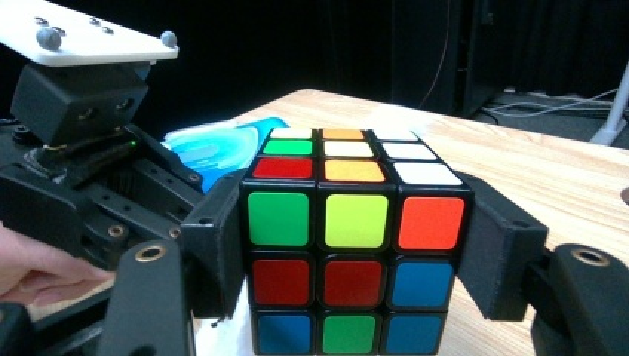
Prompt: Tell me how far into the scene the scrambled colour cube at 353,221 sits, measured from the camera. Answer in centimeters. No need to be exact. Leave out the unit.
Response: 7

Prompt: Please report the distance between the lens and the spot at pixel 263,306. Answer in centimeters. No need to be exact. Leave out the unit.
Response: 9

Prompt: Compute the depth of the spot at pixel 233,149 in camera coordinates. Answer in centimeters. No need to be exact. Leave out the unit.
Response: 32

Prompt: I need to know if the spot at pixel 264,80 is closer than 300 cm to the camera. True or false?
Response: True

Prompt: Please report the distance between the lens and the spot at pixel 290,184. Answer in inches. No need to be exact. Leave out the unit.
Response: 3

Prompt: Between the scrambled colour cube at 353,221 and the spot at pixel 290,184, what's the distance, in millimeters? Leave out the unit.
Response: 17

